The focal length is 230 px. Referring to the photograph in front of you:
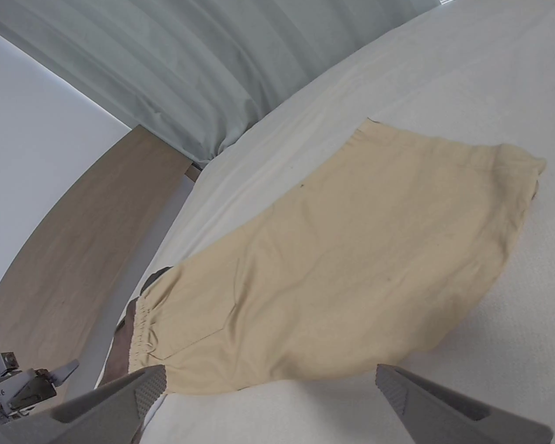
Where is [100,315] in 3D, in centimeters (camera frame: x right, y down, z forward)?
(-66.8, 32.9, 66.2)

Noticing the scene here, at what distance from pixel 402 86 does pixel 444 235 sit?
1.047ft

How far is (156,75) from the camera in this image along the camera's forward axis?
968mm

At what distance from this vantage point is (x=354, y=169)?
0.912 ft

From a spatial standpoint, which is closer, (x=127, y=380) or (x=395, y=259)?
(x=127, y=380)

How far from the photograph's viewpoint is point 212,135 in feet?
3.888

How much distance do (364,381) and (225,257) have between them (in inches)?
10.37

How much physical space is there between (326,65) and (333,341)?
1068 millimetres

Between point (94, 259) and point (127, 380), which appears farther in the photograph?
point (94, 259)

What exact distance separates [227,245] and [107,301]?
2.363 ft

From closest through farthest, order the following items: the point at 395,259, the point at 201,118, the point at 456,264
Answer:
the point at 456,264 → the point at 395,259 → the point at 201,118

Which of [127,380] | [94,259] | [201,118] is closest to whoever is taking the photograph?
[127,380]

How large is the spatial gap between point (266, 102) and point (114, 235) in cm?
91.2

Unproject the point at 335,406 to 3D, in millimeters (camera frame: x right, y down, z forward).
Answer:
(42, 126, 124)

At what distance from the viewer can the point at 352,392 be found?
12.3 cm

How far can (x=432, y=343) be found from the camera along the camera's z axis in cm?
10.6

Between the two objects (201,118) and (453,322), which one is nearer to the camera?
(453,322)

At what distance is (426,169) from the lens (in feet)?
0.646

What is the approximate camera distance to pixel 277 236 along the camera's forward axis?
0.907 feet

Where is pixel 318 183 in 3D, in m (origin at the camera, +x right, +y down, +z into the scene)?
(0.056, -0.053, 0.311)

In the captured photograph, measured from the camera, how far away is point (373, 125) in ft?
0.983

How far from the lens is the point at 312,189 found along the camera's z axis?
0.312m

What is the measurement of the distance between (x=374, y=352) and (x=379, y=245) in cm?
8.5
